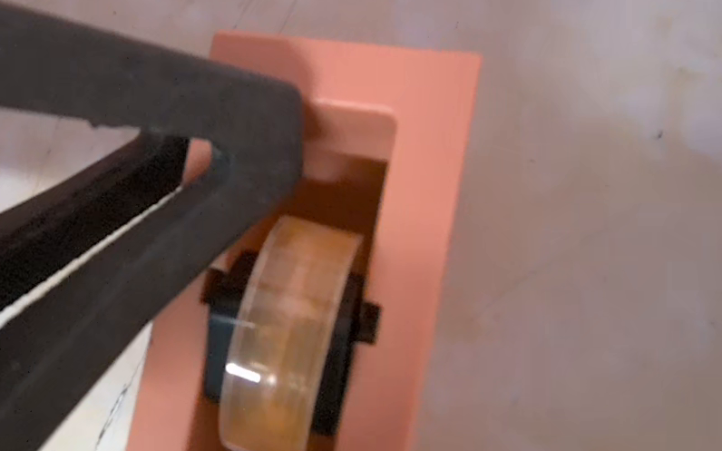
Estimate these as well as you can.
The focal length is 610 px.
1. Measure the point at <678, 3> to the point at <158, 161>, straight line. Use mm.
125 mm.
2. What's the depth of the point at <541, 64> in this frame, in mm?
164 mm.
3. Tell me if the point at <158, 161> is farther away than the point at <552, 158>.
No.
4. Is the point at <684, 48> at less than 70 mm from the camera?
No.
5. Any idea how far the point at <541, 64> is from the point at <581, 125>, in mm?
17 mm.
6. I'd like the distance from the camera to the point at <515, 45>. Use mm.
165 mm.
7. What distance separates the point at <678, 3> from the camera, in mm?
164 mm.
